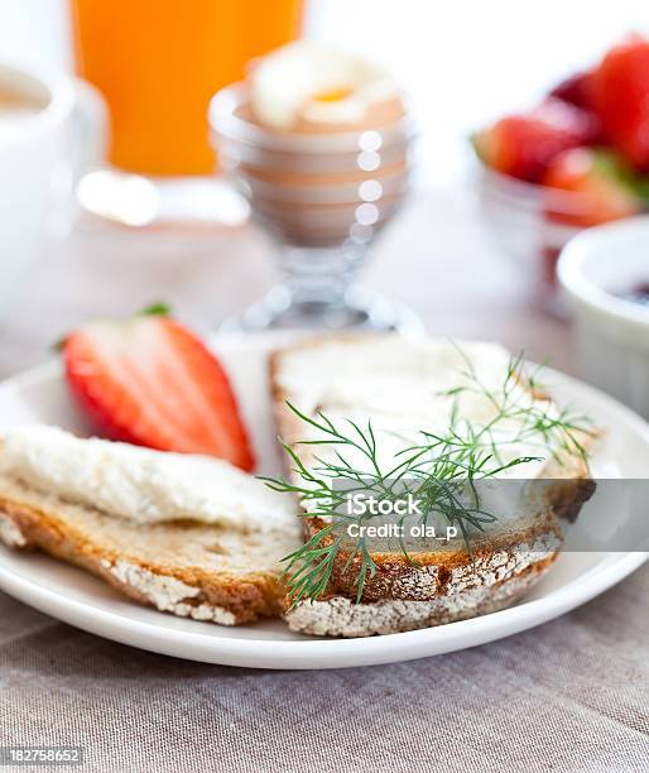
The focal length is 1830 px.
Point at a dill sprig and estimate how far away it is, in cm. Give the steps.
Pixel: (418, 469)
Opposite edges: (284, 557), (570, 408)
Span in pixels = √((570 - 284)² + (557 - 408)²) = 322 px
True span ≈ 6.7 cm
Distance from the camera = focal length × true span / span in pixels = 1830 × 6.7 / 322 = 38.1 cm
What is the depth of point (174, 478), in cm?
39.1
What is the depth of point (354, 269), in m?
0.55
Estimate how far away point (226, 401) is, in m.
0.44
